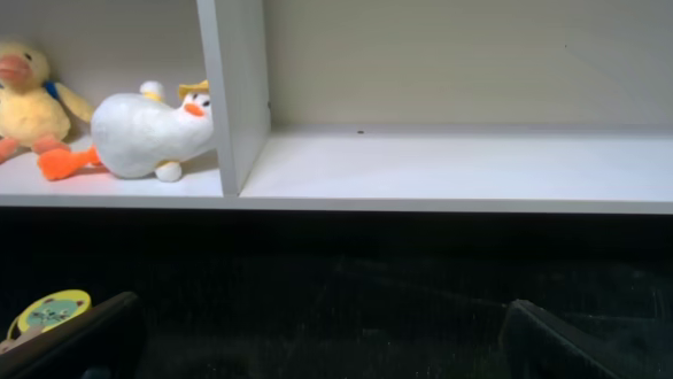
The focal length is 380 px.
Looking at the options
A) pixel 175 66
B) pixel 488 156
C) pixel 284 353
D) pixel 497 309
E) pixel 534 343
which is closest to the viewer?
pixel 534 343

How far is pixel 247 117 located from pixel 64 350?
0.974 feet

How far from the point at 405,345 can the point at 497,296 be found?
0.325 feet

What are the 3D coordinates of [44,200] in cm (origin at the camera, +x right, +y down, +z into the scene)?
(-25.5, 1.0, 31.8)

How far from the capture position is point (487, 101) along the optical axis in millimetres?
459

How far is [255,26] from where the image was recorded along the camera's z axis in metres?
0.378

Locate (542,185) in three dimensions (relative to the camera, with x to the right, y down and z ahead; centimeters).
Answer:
(18.2, -0.4, 33.7)

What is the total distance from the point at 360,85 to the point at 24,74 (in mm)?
358

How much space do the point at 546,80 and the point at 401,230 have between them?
250 millimetres

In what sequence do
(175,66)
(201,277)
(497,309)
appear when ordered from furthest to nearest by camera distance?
(175,66) → (201,277) → (497,309)

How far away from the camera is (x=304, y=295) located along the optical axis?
32.9 centimetres

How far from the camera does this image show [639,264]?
1.185 ft

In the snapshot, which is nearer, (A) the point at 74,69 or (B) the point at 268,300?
(B) the point at 268,300

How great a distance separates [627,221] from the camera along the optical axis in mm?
404

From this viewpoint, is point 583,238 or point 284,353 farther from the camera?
point 583,238

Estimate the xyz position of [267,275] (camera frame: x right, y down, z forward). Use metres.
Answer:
(-0.065, 0.080, 0.352)

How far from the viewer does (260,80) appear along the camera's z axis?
0.398m

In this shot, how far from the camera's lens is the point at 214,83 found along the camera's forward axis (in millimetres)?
273

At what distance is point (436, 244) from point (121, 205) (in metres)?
0.302

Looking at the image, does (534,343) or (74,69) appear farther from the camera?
(74,69)

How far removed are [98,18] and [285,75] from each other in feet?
0.693

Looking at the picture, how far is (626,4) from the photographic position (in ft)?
1.351

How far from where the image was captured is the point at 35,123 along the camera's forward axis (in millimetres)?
382
